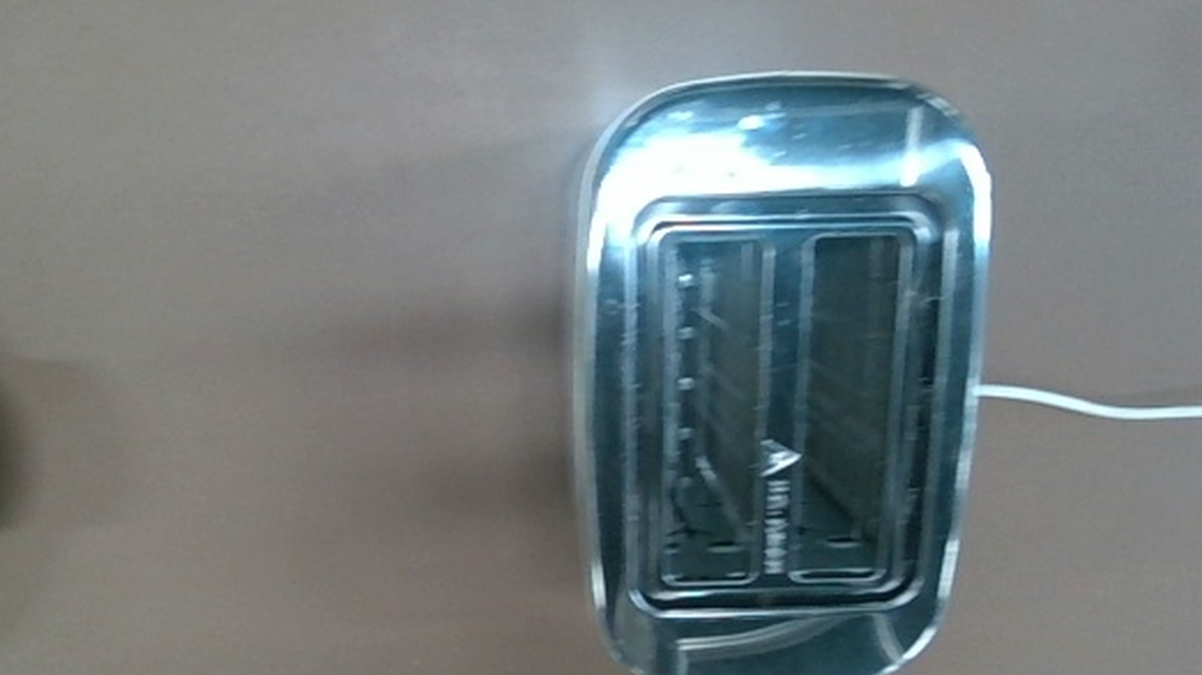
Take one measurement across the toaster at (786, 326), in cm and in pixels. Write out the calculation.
Real size ≈ 22.8 cm
Edges: (631, 109), (957, 564)
Size in pixels = √((957 − 631)² + (564 − 109)²) = 560 px
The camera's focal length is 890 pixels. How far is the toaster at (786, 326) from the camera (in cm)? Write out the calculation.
Depth = focal length × real size / size in pixels = 890 × 22.8 / 560 = 36.2 cm
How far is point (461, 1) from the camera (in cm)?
48.2
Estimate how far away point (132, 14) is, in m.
0.484
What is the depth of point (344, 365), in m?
0.529
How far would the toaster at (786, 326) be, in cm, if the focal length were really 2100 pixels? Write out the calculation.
Depth = focal length × real size / size in pixels = 2100 × 22.8 / 560 = 85.5 cm
